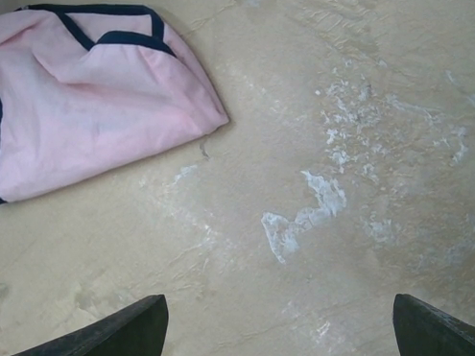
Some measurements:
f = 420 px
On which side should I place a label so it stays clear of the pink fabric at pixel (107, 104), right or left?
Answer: right
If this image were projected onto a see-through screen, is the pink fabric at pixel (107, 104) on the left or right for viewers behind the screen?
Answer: right
